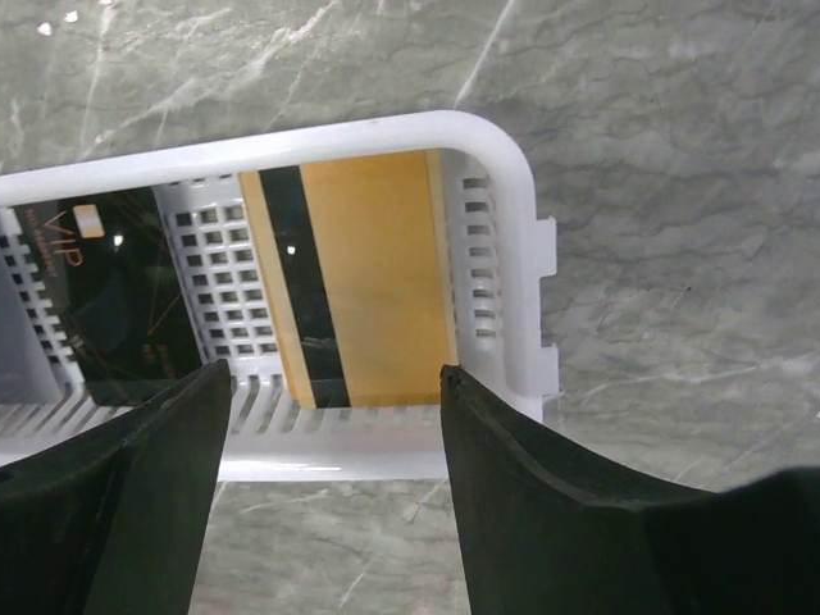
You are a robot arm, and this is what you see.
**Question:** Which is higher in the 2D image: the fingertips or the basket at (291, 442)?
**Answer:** the fingertips

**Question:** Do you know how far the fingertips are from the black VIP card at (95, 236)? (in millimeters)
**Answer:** about 98 mm

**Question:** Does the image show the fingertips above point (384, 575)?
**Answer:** yes

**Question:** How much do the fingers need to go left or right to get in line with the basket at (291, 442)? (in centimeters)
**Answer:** 1.4 cm left

